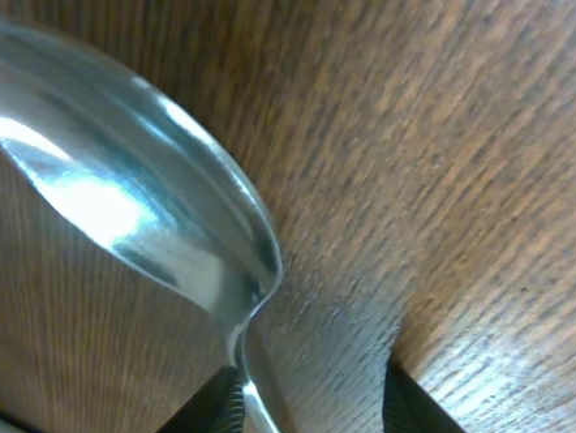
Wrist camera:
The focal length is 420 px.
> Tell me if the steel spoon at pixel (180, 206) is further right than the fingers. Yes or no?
no
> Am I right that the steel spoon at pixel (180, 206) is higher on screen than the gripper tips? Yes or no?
yes
